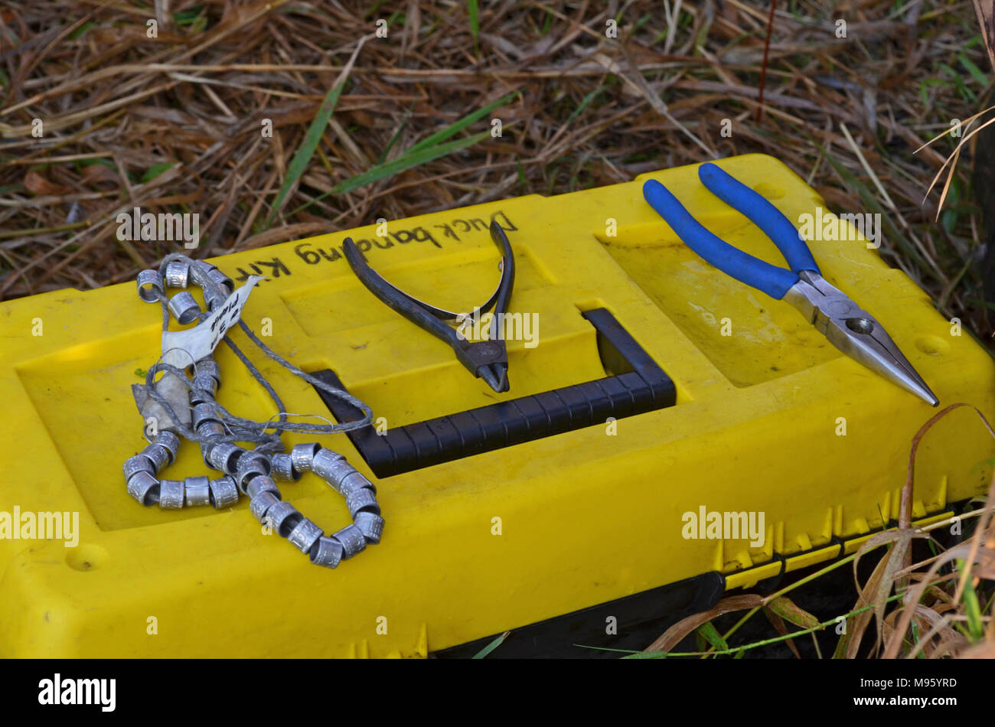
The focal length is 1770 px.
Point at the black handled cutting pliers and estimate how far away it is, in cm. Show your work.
Position in the image: (440, 319)
Endpoints: (342, 249), (506, 345)
Apparent span = sqrt((506 - 342)^2 + (345 - 249)^2) = 190 px
Real span ≈ 9.6 cm
Distance from the camera = focal length * real span / apparent span = 1770 * 9.6 / 190 = 89.4 cm
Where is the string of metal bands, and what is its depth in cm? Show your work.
Position in the image: (234, 428)
Endpoints: (138, 275), (338, 562)
Apparent span = sqrt((338 - 138)^2 + (562 - 275)^2) = 350 px
Real span ≈ 16.0 cm
Distance from the camera = focal length * real span / apparent span = 1770 * 16.0 / 350 = 80.9 cm
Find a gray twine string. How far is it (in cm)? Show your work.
Position in the image: (223, 414)
Endpoints: (155, 292), (328, 434)
Apparent span = sqrt((328 - 155)^2 + (434 - 292)^2) = 224 px
Real span ≈ 10.4 cm
Distance from the camera = focal length * real span / apparent span = 1770 * 10.4 / 224 = 82.2 cm
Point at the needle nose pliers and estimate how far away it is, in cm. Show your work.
Position in the image: (784, 281)
Endpoints: (650, 179), (937, 400)
Apparent span = sqrt((937 - 650)^2 + (400 - 179)^2) = 362 px
Real span ≈ 18.9 cm
Distance from the camera = focal length * real span / apparent span = 1770 * 18.9 / 362 = 92.4 cm
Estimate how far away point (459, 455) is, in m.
0.849
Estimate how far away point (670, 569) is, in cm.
86.8
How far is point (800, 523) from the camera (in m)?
0.892
